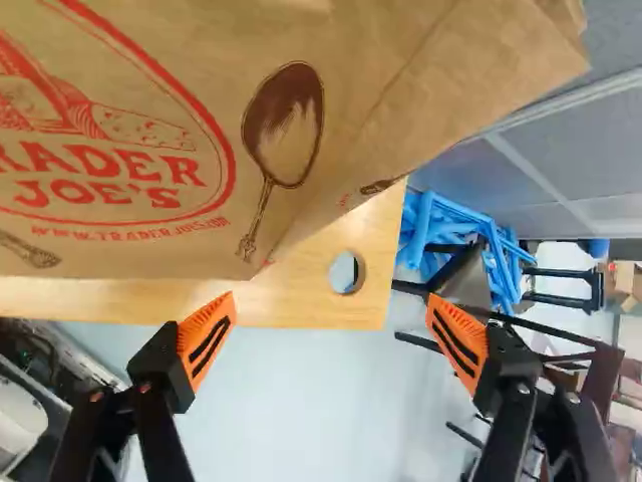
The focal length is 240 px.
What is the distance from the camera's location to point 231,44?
0.282 feet

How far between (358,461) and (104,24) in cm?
175.5

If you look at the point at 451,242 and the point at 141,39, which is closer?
the point at 141,39

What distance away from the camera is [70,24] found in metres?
0.074

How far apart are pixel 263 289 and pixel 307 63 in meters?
0.289

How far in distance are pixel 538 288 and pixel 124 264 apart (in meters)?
3.111

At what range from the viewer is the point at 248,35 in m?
0.084

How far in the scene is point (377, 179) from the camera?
0.354 ft

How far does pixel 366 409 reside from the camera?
4.352 ft

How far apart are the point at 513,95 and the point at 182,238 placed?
258mm

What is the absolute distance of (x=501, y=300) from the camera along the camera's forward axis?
1.657 metres

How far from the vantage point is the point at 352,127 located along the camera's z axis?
0.321 ft

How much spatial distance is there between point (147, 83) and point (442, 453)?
2.360m

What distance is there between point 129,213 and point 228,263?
101mm

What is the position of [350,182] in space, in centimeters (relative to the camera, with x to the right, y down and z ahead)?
(1.0, -3.2, 11.3)

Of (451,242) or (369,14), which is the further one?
(451,242)

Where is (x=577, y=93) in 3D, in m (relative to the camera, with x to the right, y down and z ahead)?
(0.673, -0.425, 0.626)

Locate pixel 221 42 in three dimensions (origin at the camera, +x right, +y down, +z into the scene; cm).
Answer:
(-3.9, -7.5, 8.5)

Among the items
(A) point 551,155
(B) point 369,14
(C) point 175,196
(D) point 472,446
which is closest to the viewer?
(B) point 369,14

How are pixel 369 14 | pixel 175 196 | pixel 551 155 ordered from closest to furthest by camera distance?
pixel 369 14
pixel 175 196
pixel 551 155

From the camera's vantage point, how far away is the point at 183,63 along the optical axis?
9.1 cm

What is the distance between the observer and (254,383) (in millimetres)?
1022

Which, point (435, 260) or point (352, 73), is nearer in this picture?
point (352, 73)
